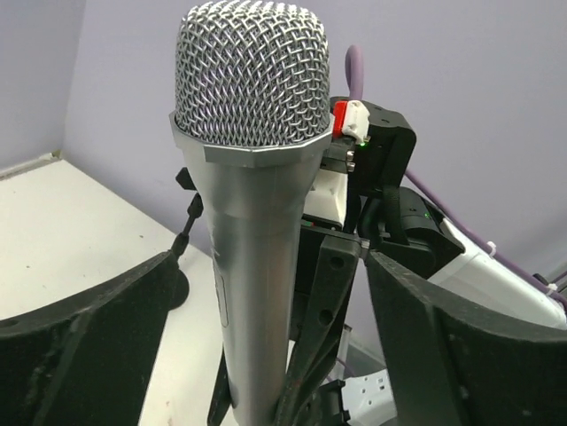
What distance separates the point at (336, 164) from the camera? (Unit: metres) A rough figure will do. roughly 0.19m
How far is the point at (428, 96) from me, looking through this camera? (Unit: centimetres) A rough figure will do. roughly 58cm
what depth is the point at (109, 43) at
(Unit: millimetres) roughly 688mm
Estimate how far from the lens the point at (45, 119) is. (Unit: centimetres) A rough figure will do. roughly 74cm
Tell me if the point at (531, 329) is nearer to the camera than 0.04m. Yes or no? no
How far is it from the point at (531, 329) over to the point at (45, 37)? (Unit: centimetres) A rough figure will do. roughly 82cm
